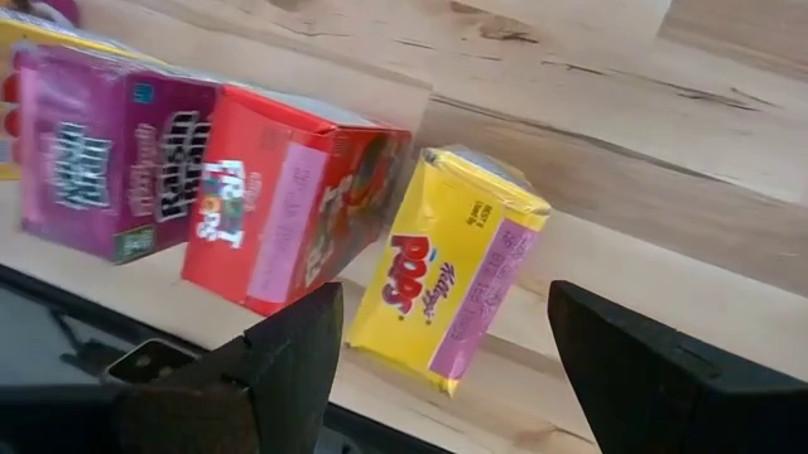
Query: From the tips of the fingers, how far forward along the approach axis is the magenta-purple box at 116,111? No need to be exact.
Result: Still 5 cm.
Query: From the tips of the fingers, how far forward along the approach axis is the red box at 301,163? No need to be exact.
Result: Still 3 cm.
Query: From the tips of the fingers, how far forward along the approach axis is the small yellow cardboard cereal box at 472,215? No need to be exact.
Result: Still 2 cm.
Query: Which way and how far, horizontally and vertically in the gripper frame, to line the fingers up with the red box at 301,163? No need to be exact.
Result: The in-plane displacement from the gripper axis to the red box at 301,163 amounts to 4 cm to the left and 3 cm up.
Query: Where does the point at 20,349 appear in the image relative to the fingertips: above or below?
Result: In the image, the point at 20,349 is below the fingertips.
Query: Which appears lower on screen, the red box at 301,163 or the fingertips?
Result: The fingertips are lower in the picture.
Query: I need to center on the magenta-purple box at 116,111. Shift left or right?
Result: Should be left.
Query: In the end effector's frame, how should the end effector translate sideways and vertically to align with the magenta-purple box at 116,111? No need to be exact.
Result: The sideways and vertical offset from the gripper's axis to the magenta-purple box at 116,111 is 11 cm to the left and 4 cm up.
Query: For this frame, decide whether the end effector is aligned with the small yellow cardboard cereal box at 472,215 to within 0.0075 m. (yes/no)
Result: no
